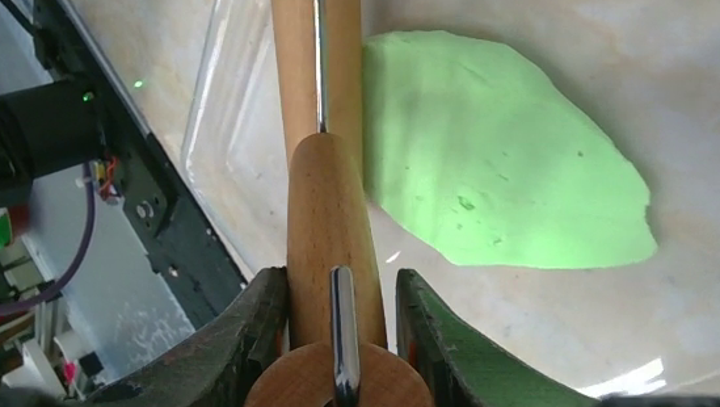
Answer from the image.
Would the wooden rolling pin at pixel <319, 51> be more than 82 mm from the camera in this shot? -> yes
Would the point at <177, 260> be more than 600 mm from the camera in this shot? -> no
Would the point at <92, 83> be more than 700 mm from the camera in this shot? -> no
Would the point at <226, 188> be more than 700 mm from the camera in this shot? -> no
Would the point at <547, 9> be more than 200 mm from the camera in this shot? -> no
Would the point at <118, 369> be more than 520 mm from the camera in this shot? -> yes
